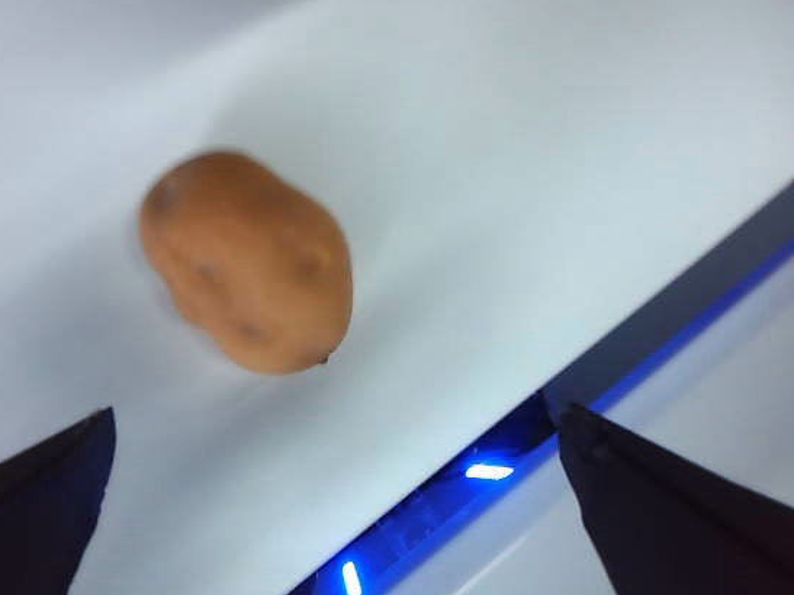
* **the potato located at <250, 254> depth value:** 21.7 centimetres
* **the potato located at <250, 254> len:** 8.6 centimetres
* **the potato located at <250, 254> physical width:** 6.1 centimetres
